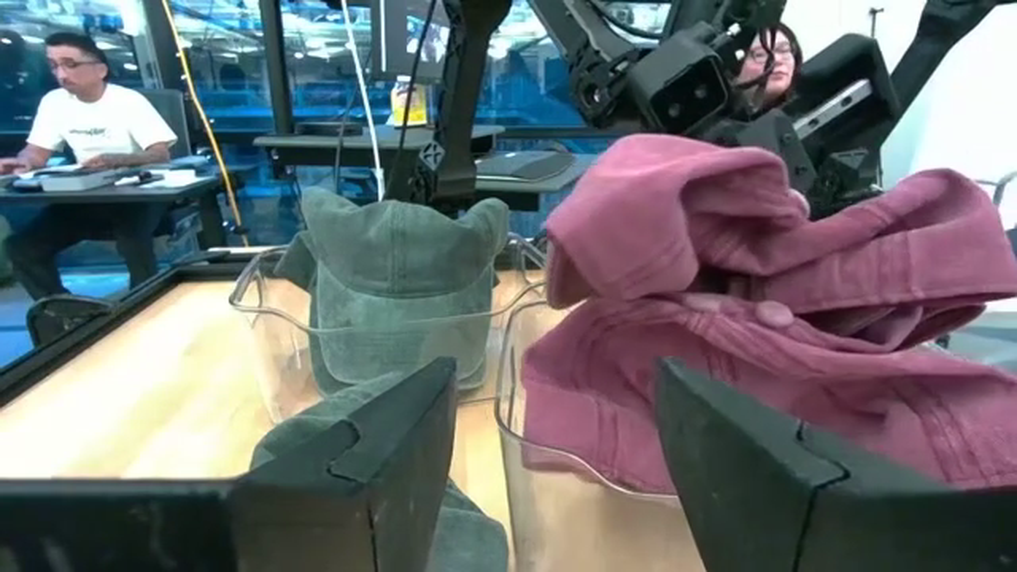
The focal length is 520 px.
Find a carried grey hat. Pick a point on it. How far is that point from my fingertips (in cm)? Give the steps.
Where the fingertips would meet: at (560, 381), depth ~ 11.0 cm
Carried grey hat: at (398, 283), depth ~ 43.0 cm
Forward = object depth - fingertip depth = 43.0 - 11.0 = 32.0 cm
Right of the fingertips ~ -10.6 cm
Down from the fingertips ~ -2.6 cm
Straight-line distance = sqrt(forward**2 + right**2 + down**2) = sqrt(32.0**2 + (-10.6)**2 + (-2.6)**2) = 33.8 cm
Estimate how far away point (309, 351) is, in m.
0.432
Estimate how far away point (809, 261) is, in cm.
23.0
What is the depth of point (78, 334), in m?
0.538
